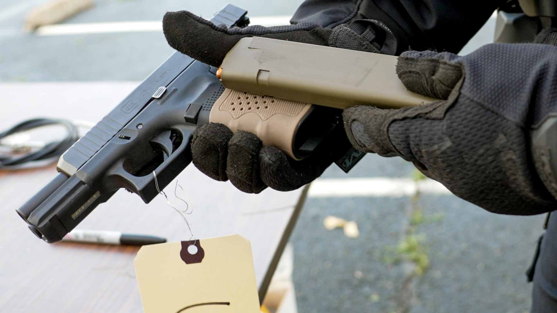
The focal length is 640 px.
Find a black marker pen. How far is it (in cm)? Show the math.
Pixel: (111, 238)
Endpoints: (64, 236), (165, 240)
Apparent size = √((165 − 64)² + (240 − 236)²) = 101 px
Actual size ≈ 12.0 cm
Distance from the camera = focal length × actual size / apparent size = 640 × 12.0 / 101 = 76.0 cm
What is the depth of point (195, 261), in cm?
58.2
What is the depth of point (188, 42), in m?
0.66
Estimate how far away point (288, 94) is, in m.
0.64
